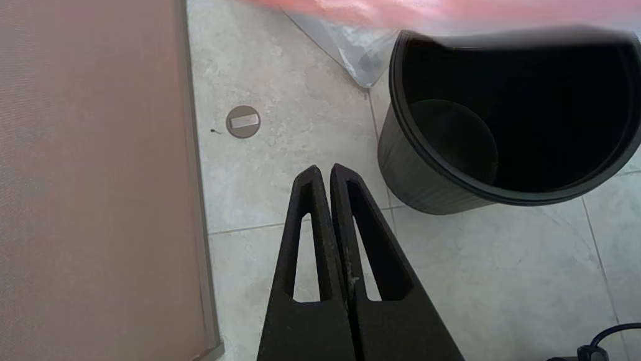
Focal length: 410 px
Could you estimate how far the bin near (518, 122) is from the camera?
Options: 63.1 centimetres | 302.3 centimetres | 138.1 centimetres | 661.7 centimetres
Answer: 63.1 centimetres
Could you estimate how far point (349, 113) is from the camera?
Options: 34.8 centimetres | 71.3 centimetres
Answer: 71.3 centimetres
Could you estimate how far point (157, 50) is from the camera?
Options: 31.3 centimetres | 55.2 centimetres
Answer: 55.2 centimetres
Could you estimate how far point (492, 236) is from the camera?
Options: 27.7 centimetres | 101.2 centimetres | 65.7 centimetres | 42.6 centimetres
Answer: 65.7 centimetres
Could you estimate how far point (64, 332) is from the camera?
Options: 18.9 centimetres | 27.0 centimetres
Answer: 27.0 centimetres
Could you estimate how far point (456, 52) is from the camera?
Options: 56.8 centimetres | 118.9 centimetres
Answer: 56.8 centimetres
